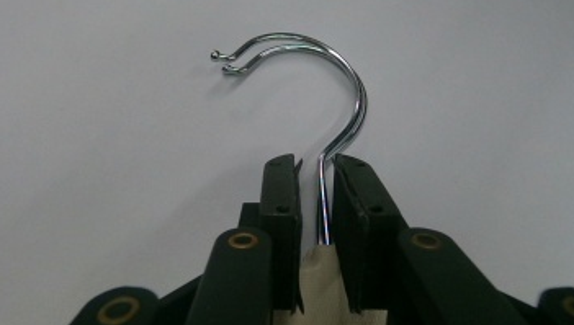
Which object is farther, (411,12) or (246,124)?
(411,12)

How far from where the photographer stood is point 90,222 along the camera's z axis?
0.10 meters

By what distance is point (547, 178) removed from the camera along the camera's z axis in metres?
0.12

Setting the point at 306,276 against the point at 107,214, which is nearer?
the point at 306,276

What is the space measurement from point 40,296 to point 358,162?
9.4 centimetres

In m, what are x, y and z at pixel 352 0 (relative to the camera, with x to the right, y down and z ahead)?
(0.027, -0.068, 0.150)

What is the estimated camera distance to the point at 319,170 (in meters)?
0.11

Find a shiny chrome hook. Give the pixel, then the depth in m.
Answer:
(360, 97), 0.129 m

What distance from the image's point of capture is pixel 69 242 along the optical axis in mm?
101

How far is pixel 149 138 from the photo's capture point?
0.12 metres

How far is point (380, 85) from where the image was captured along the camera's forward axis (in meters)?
0.13

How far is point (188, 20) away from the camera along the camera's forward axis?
0.14 metres

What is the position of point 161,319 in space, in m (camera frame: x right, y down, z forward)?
(-0.021, 0.026, 0.058)

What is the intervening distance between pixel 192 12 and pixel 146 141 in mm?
59

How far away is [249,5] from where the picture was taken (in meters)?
0.14

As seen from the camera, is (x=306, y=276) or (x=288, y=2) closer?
(x=306, y=276)

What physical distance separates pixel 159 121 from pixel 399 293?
0.09 meters

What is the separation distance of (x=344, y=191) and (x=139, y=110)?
79 mm
